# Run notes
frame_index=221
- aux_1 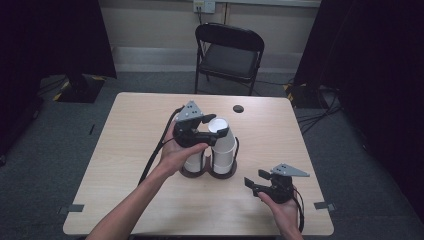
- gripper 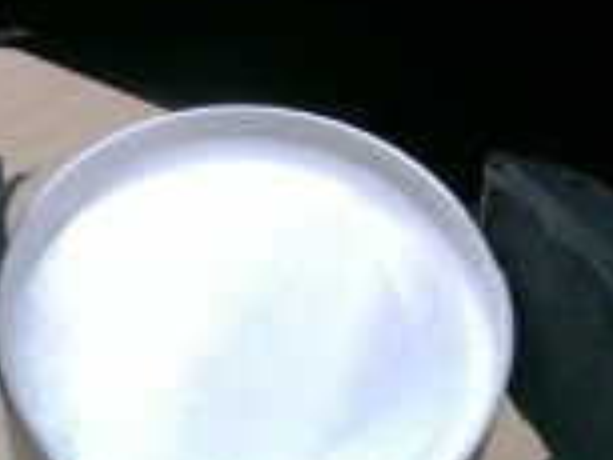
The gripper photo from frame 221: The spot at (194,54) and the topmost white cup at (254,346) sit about 114.0 cm from each other.
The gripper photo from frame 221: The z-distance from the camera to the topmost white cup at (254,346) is 8.8 cm.
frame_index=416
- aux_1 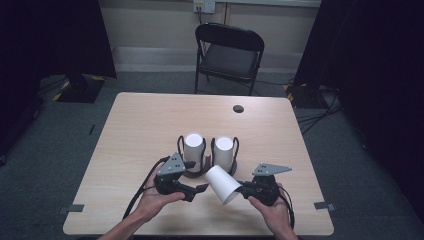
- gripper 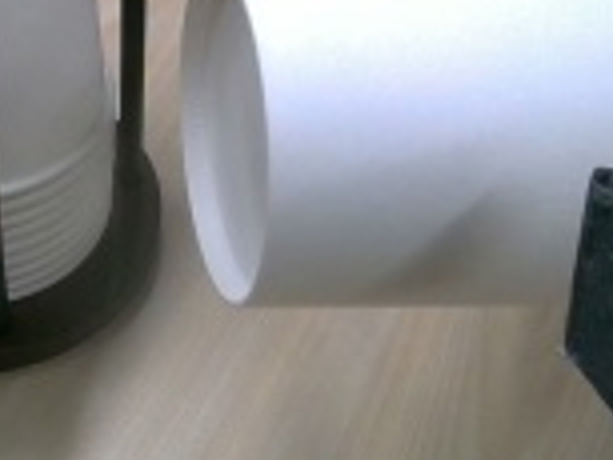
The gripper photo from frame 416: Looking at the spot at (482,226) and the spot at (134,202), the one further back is the spot at (134,202).
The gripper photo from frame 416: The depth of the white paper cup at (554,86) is 11.9 cm.
